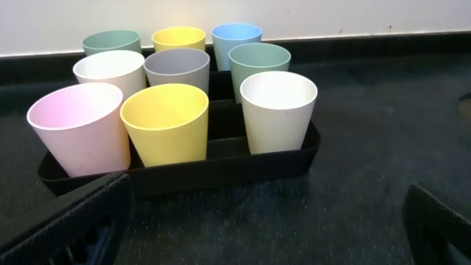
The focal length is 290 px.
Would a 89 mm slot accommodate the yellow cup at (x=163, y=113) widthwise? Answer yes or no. yes
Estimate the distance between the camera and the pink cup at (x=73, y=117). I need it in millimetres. 275 mm
